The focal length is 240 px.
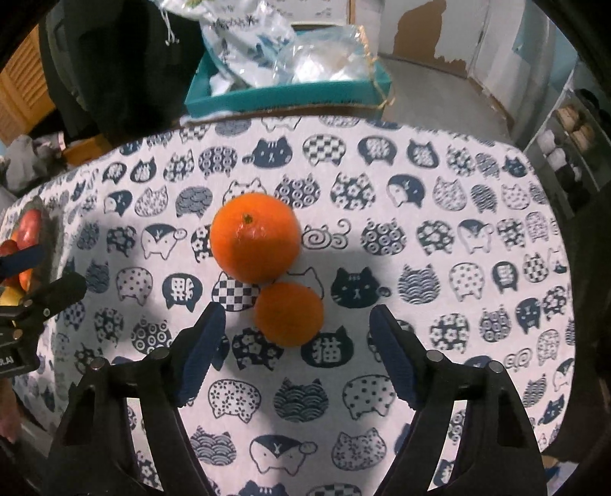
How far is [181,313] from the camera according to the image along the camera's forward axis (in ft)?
0.575

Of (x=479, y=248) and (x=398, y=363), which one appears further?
(x=479, y=248)

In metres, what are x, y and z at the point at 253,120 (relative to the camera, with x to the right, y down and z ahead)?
(-0.045, -0.135, 0.222)

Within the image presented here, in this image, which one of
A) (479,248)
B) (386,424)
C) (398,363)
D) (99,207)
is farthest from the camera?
(99,207)

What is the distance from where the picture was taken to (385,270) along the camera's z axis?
18.3 cm

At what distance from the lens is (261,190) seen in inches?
8.29

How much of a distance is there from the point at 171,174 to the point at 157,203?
1.37 inches

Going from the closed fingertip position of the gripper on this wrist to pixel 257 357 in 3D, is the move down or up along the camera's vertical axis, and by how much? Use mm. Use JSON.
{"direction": "down", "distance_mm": 46}

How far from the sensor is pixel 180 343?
79 mm

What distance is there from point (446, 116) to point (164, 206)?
1158 millimetres

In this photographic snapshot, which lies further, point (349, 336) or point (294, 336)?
point (349, 336)

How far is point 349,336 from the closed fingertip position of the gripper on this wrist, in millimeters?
62

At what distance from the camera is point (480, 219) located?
18.6 cm

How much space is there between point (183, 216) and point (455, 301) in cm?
25.9

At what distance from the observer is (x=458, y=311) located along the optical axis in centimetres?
16.1

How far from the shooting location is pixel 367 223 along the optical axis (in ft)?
0.648

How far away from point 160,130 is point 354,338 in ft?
2.684

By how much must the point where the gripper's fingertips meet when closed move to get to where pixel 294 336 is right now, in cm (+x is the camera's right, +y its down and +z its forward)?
(-0.2, 1.9, 1.0)

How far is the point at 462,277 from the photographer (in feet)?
0.564

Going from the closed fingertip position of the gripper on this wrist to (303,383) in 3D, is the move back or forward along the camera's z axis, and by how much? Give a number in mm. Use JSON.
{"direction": "forward", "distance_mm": 23}

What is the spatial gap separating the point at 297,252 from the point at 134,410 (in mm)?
204

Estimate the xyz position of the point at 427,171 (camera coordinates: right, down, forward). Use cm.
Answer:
(13.2, -7.6, 20.1)

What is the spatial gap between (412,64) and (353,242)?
1.561 m

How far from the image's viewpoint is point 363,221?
0.198 metres

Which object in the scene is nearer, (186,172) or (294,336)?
(294,336)

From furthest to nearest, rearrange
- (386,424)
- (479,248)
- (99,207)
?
(99,207) > (479,248) > (386,424)

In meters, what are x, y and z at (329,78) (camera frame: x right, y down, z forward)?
(0.058, -0.287, 0.322)
